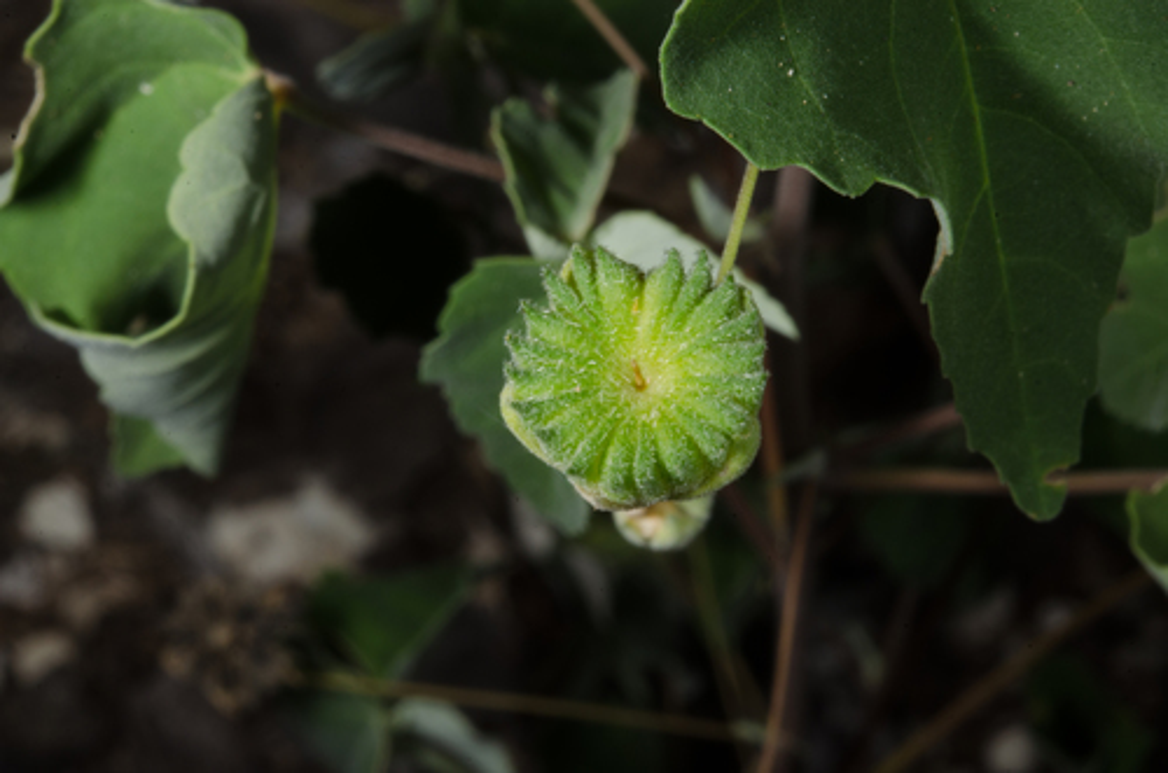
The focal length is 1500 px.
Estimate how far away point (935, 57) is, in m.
0.089
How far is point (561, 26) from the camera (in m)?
0.127
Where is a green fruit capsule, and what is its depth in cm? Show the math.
Pixel: (638, 379)
Endpoints: (508, 342), (758, 414)
Apparent size = sqrt((758 - 508)^2 + (414 - 342)^2) = 260 px
Physical size: about 1.5 cm
Distance from the camera = focal length * physical size / apparent size = 1500 * 1.5 / 260 = 8.7 cm
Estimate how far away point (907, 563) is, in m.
0.157
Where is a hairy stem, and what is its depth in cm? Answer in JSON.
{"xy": [739, 220], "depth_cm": 9.0}
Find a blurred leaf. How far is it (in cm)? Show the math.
Pixel: (482, 379)
Endpoints: (468, 274), (559, 528)
Apparent size = sqrt((559 - 468)^2 + (528 - 274)^2) = 270 px
Physical size: about 2.0 cm
Distance from the camera = focal length * physical size / apparent size = 1500 * 2.0 / 270 = 11.1 cm
